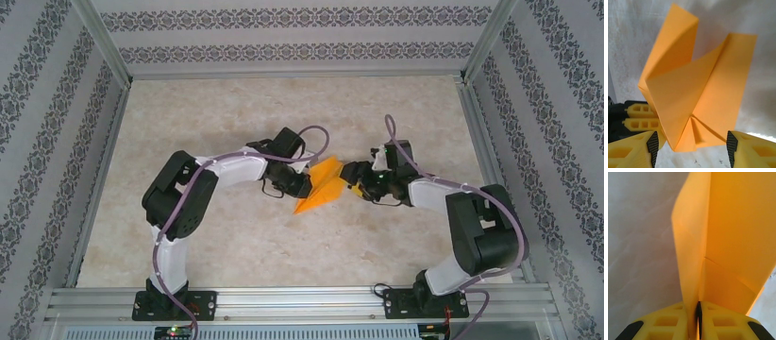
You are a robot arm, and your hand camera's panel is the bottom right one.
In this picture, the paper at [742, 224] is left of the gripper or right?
Right
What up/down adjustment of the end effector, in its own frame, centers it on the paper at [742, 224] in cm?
4.8 cm up
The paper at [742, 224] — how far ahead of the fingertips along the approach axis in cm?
Around 3.7 cm
